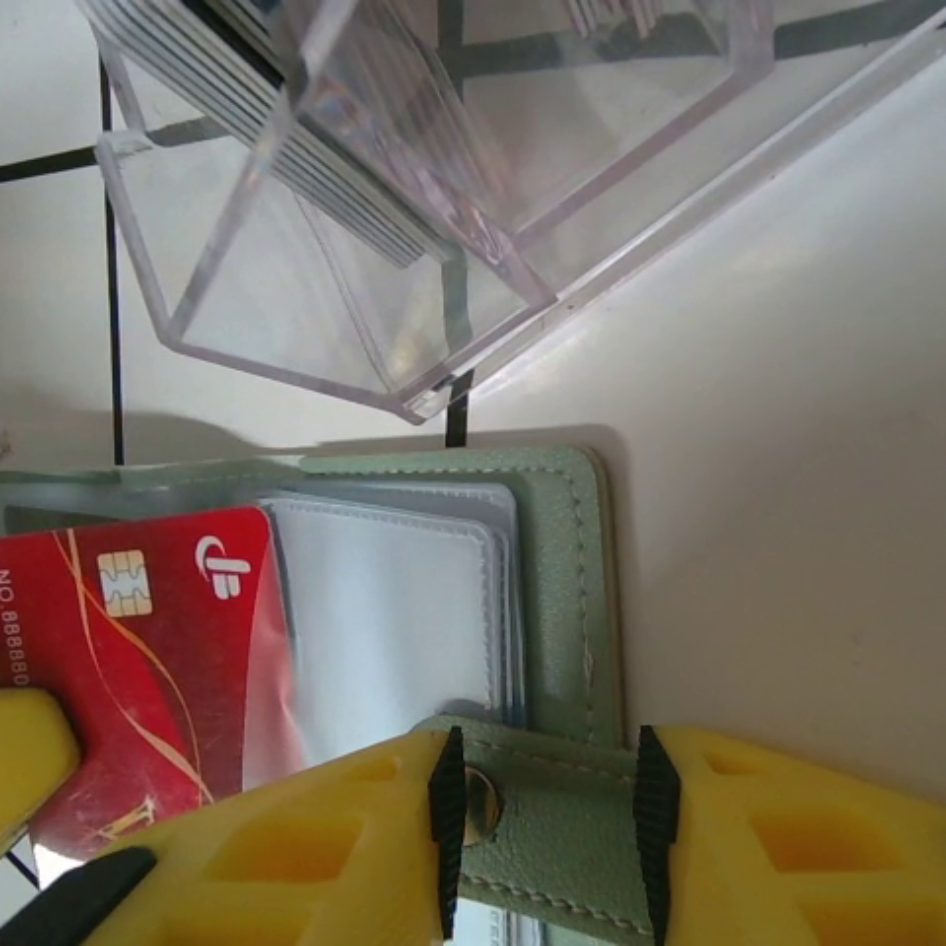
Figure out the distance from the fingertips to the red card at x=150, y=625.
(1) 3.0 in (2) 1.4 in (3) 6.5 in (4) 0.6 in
1
